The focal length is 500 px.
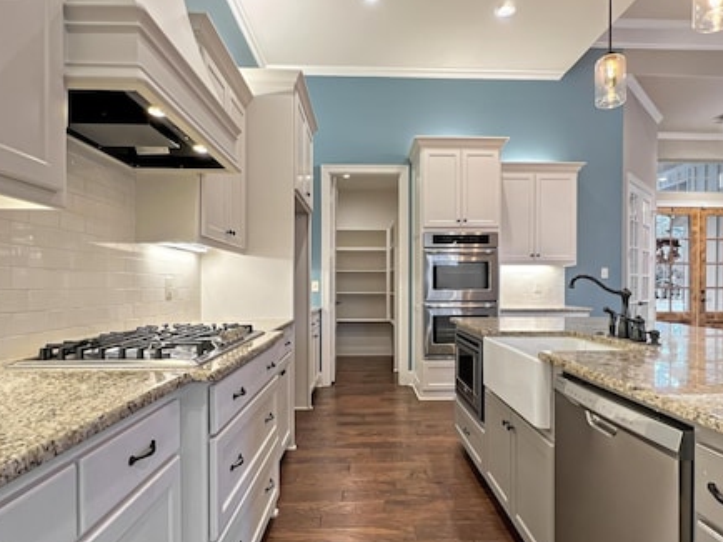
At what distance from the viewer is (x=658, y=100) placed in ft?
20.1

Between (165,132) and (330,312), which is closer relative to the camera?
(165,132)

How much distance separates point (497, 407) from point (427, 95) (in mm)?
4128

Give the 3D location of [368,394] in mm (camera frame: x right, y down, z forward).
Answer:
(91, 1261, 4987)

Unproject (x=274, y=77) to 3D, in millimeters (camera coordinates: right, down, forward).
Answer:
(-554, -1251, 3383)

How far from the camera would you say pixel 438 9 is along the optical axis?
431 centimetres

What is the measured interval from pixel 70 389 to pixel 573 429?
1362 millimetres

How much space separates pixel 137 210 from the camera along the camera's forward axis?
238 centimetres

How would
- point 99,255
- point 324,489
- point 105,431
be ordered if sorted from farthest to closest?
point 324,489, point 99,255, point 105,431

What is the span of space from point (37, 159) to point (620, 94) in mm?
2756

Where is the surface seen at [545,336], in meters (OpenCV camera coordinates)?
(0.95, 0.34, 2.47)

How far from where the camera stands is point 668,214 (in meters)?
7.98

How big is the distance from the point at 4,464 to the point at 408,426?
342 centimetres

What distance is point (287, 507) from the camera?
250 centimetres

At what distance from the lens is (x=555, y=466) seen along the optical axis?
158cm

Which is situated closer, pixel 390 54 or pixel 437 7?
pixel 437 7

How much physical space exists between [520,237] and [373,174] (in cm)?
174

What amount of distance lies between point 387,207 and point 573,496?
639 centimetres

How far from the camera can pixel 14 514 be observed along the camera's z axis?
0.72 m

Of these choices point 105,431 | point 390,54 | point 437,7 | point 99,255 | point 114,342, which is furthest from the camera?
point 390,54

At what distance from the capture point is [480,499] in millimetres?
2500

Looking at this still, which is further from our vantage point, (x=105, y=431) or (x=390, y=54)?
(x=390, y=54)

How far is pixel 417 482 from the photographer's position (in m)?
2.74
